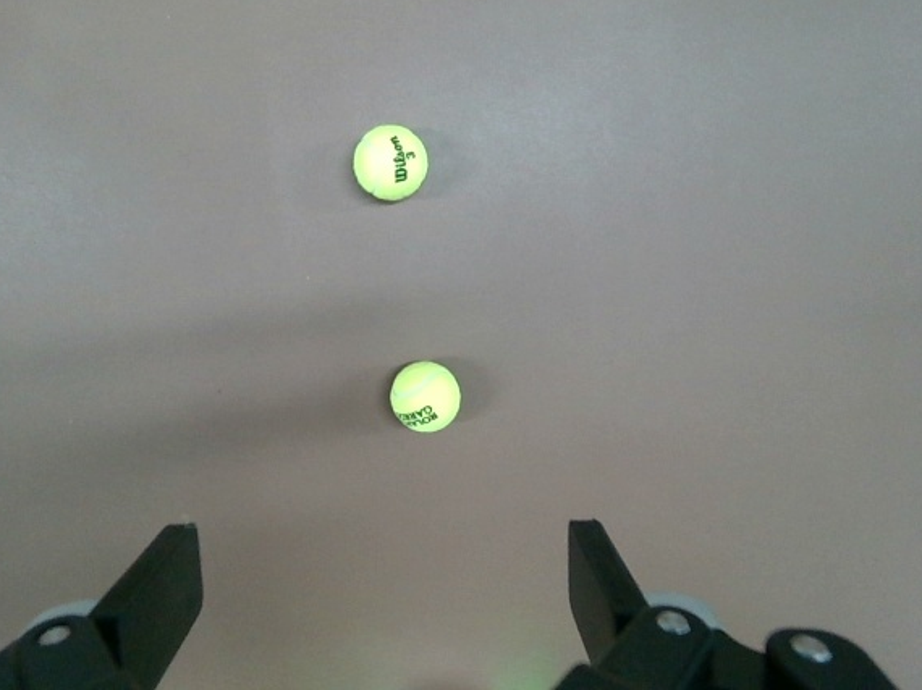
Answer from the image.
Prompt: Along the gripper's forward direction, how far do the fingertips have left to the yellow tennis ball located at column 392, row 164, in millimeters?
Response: 406 mm

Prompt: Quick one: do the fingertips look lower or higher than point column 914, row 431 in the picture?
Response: lower

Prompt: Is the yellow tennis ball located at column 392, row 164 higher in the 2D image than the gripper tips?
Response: yes

